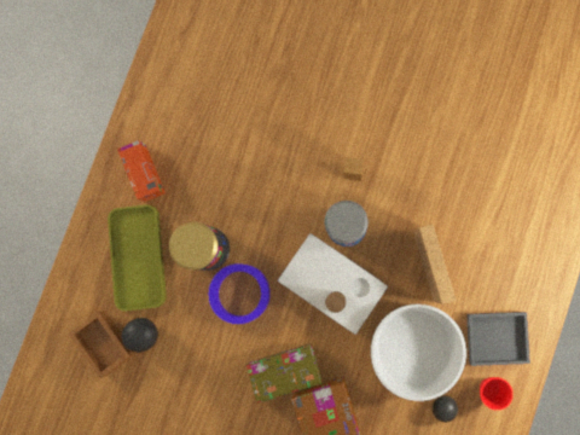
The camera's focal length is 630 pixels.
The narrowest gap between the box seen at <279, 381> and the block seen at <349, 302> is 2.2 inches.
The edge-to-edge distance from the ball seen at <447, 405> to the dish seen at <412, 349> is 0.6 inches.
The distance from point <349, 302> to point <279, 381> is 6.7 inches.
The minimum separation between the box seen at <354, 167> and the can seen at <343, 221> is 1.9 inches.
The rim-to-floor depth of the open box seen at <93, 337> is 0.9 inches.
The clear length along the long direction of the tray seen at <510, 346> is 3.4 inches.
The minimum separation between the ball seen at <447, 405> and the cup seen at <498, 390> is 1.6 inches.
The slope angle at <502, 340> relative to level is 0 deg.
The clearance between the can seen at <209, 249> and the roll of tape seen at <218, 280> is 0.3 inches.
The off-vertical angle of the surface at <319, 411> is 90 deg.
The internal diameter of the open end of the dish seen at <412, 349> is 5.6 inches.
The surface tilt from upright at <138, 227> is 90 deg.
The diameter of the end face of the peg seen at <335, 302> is 1.3 inches.
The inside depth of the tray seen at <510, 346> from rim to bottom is 0.7 inches.
